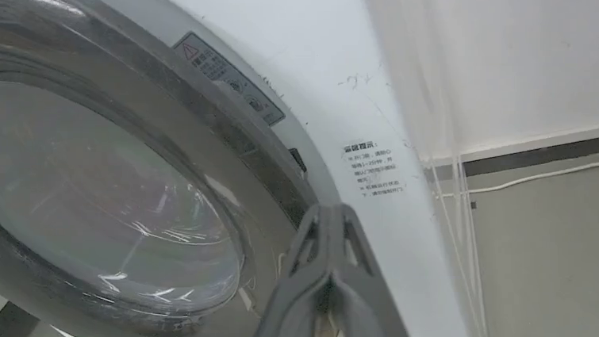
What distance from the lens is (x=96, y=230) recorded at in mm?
456

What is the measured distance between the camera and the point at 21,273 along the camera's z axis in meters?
0.469

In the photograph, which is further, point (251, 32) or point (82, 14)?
point (251, 32)

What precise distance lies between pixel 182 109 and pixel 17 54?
104 millimetres

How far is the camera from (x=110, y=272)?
0.482m

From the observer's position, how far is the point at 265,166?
0.708ft

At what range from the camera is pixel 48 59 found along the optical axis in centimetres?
21.0

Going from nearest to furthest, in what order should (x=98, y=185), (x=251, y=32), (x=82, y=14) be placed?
1. (x=82, y=14)
2. (x=251, y=32)
3. (x=98, y=185)

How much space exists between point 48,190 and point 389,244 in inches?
14.11

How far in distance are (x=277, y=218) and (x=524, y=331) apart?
0.555 meters

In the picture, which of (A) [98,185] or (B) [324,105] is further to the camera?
(A) [98,185]

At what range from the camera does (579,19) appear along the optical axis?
2.119 feet

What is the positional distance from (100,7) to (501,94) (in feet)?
2.472

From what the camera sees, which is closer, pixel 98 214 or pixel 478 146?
pixel 98 214

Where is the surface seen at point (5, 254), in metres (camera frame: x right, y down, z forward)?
(-0.344, 0.101, 0.462)

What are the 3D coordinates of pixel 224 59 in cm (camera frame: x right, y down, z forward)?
(-4.5, -6.7, 24.4)

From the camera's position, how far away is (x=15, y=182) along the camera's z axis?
411mm

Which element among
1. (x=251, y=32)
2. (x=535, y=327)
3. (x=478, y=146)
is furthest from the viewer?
(x=478, y=146)

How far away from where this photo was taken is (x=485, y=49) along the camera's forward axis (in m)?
0.717

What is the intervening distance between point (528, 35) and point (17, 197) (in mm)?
800

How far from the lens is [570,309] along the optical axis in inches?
22.57

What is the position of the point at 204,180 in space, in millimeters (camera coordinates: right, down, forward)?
(-57, 7, 235)

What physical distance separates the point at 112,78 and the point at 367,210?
0.602 feet
